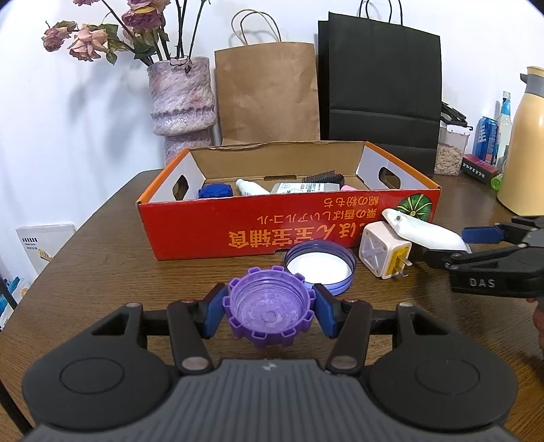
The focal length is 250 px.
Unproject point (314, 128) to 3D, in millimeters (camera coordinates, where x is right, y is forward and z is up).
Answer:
(87, 472, 196)

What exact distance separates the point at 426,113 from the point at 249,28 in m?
0.414

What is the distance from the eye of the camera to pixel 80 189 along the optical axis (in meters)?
0.605

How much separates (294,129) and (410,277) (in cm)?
35.8

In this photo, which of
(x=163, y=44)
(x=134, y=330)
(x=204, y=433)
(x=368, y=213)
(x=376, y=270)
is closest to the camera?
(x=204, y=433)

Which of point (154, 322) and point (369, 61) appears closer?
point (154, 322)

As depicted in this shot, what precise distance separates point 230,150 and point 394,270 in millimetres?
326

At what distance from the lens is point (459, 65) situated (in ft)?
1.406

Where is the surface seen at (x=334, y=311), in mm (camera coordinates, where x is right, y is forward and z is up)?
(28, 107, -38)

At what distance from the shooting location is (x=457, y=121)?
0.419 meters

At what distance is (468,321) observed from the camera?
16.4 cm

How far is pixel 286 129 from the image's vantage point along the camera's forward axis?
1.546 ft

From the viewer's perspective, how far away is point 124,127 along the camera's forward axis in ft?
1.725

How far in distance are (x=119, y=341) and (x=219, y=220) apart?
17.9cm

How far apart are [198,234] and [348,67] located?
391 millimetres

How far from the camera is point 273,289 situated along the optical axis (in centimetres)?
14.6

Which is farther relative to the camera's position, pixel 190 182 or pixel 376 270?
pixel 190 182

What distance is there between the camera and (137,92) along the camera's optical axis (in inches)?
19.05

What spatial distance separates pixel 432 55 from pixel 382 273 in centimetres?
46.6

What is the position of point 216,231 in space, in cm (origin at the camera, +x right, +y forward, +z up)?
(-5.3, 24.2, -0.4)

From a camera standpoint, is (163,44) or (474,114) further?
(474,114)

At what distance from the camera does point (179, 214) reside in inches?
8.95

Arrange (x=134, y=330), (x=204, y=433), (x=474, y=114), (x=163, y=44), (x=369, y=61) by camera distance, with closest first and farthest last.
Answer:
(x=204, y=433) < (x=134, y=330) < (x=163, y=44) < (x=369, y=61) < (x=474, y=114)
